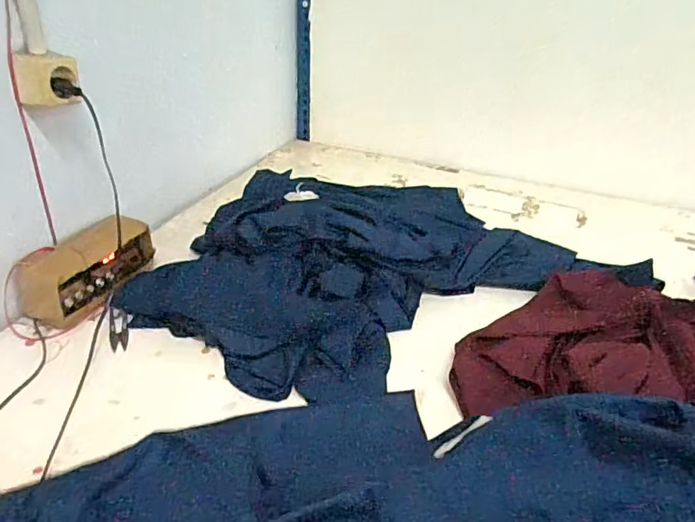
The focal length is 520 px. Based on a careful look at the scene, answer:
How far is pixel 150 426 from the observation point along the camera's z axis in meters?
0.57

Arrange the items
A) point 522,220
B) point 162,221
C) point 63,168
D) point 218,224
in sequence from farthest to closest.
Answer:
1. point 522,220
2. point 162,221
3. point 218,224
4. point 63,168

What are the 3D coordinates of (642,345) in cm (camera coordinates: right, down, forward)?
(33.7, 9.7, 59.3)

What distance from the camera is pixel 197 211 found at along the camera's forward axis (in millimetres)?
992

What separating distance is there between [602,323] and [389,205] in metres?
0.42

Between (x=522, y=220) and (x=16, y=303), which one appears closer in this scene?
(x=16, y=303)

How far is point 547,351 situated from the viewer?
1.964 feet

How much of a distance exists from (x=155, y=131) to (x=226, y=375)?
47.9cm

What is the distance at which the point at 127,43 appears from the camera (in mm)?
799

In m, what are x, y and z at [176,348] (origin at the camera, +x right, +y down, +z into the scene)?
(-0.220, 0.112, 0.667)

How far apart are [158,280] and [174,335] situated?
9.0 cm

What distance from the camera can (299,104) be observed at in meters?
1.31

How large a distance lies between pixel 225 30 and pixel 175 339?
629 mm

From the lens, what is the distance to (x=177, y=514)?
0.47 m

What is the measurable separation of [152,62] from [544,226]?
0.77m

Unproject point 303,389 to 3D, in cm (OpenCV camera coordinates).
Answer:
(-5.2, 15.2, 61.3)

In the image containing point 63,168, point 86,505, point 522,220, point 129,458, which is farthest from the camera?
point 522,220

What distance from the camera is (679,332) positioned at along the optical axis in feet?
2.01

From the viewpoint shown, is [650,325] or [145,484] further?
[650,325]

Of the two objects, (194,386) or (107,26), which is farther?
(107,26)

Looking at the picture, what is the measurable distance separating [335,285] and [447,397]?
0.702 feet

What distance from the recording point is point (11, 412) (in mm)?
564

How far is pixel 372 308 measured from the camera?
71.2cm
